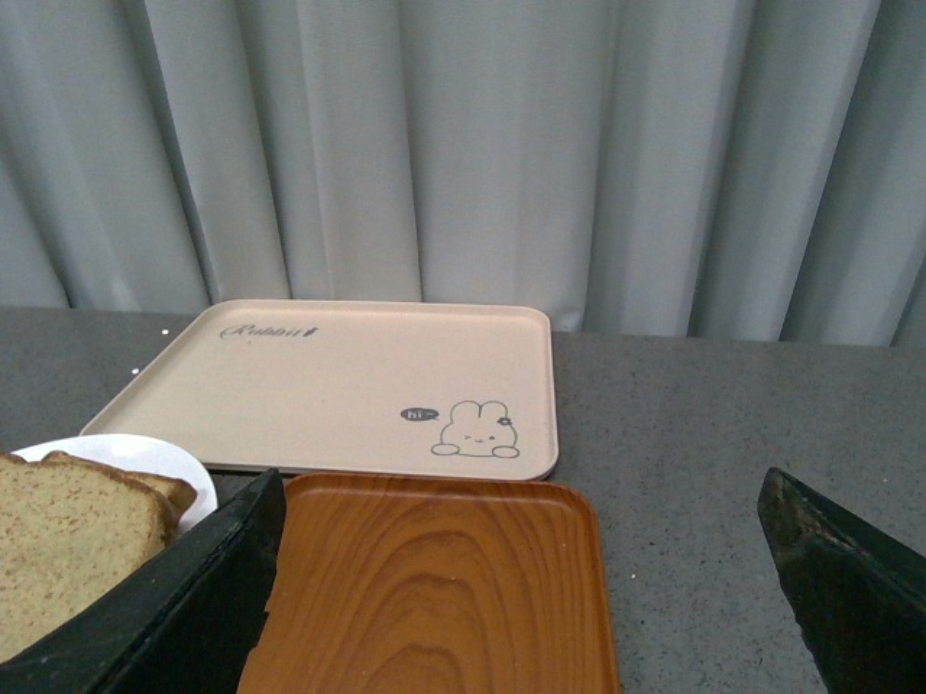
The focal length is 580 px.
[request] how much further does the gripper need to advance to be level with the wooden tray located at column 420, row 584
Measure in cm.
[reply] 15.6cm
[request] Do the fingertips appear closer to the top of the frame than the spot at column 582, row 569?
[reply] yes
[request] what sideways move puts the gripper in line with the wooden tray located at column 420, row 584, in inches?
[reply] 1.4in left
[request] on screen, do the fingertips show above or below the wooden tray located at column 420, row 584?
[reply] above
